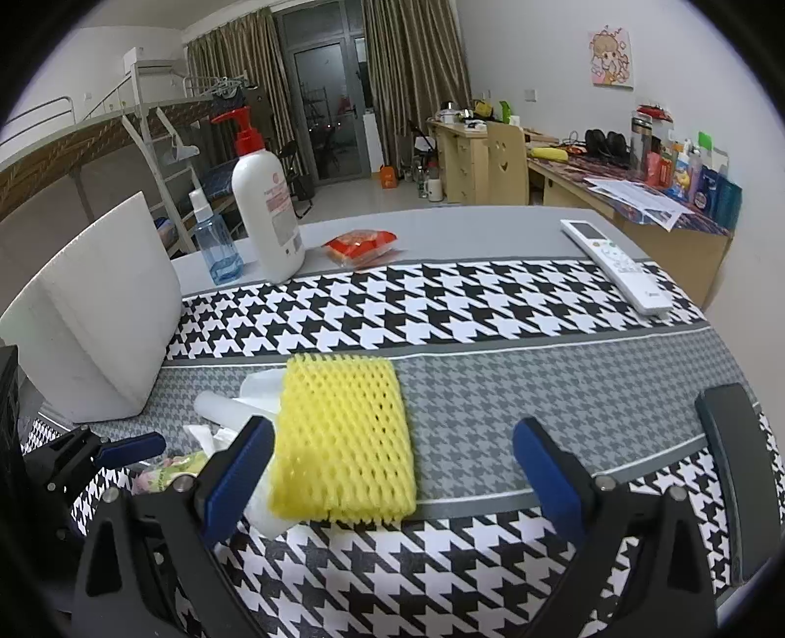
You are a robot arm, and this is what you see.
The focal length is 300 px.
**Question:** Moving a pointer leftward across the image, is the red snack packet at pixel (355, 249) reached after the white remote? Format: JSON
**Answer:** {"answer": "yes"}

**Question:** If the items were numbered upward starting from the bottom of the picture, which of the white remote or the yellow sponge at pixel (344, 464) gets the larger number? Format: JSON
**Answer:** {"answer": "the white remote"}

**Question:** To get the white remote sliding away from the red snack packet at pixel (355, 249), which side of it do I hit, left or right, camera view? Format: JSON
**Answer:** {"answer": "left"}

**Question:** With two side-by-side cameras at this spot, which would have the smaller pixel offset between views: the white remote or the yellow sponge? Format: JSON
**Answer:** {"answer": "the white remote"}

